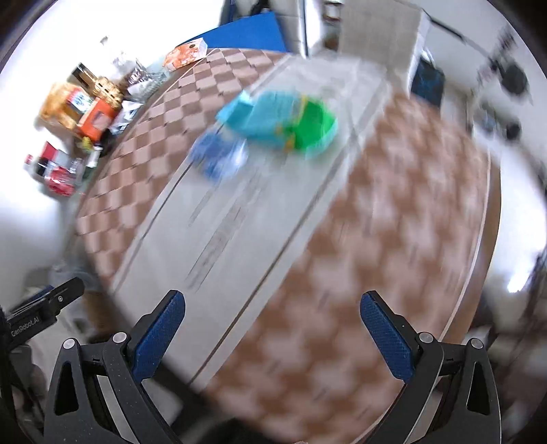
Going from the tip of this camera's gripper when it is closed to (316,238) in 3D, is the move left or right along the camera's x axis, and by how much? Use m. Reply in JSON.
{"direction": "right", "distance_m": 0.060}

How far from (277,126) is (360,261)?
232 millimetres

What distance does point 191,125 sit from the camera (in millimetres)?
377

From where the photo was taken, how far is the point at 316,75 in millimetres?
352

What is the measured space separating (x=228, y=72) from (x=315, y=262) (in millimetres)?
474

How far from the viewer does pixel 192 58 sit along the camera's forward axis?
43.5 centimetres

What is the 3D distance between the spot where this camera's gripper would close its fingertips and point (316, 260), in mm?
164

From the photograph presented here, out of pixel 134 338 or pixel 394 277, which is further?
pixel 394 277

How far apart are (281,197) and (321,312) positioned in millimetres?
173

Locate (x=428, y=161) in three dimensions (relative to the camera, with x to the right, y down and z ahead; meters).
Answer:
(0.271, -0.124, 0.278)

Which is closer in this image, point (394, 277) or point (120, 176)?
point (394, 277)

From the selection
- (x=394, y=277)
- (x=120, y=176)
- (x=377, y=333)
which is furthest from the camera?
(x=120, y=176)

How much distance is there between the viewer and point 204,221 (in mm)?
324

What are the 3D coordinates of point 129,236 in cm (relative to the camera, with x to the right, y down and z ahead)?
(-28.2, 0.9, 35.1)

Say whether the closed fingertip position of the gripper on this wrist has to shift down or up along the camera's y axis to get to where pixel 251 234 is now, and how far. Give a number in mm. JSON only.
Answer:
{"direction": "up", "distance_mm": 33}

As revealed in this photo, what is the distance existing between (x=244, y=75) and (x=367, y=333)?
55.1cm

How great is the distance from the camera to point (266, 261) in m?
0.294

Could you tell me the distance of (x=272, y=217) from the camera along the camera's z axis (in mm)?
305

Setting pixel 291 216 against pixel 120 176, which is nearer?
pixel 291 216

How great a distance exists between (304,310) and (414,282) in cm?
16.7

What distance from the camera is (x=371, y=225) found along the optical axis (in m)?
0.277

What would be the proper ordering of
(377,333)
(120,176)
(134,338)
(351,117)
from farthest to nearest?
(120,176), (351,117), (377,333), (134,338)

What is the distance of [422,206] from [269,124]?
273mm

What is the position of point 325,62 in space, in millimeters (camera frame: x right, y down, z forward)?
(124, -391, 358)

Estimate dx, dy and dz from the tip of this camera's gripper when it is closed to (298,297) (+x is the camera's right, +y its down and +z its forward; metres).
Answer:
(0.035, 0.052, 0.147)

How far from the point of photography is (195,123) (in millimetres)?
376

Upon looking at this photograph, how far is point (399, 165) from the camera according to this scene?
11.27 inches
